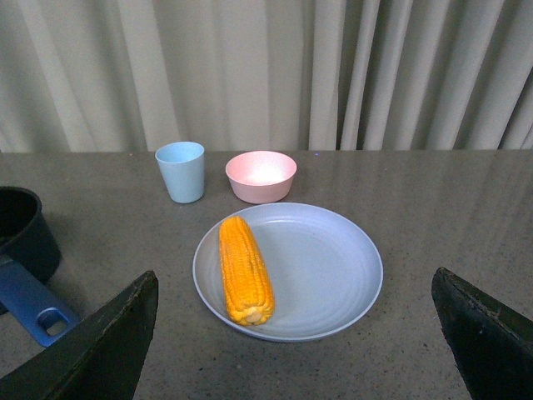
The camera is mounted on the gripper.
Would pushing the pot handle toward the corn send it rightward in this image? yes
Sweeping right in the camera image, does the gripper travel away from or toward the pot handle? away from
